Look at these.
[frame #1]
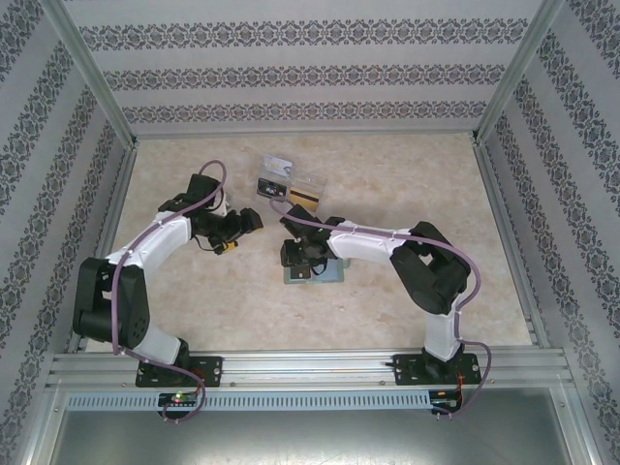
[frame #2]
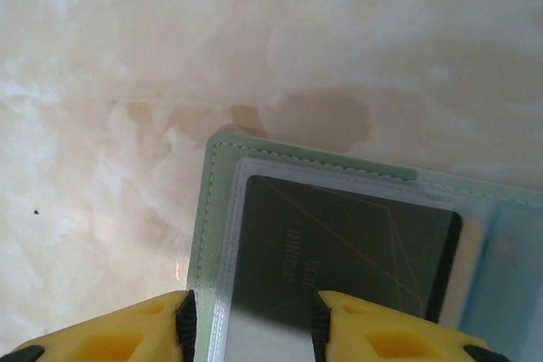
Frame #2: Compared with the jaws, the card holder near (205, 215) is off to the left.
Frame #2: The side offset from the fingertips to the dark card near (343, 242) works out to 2.4cm to the right.
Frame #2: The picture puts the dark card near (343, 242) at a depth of 9.7cm.
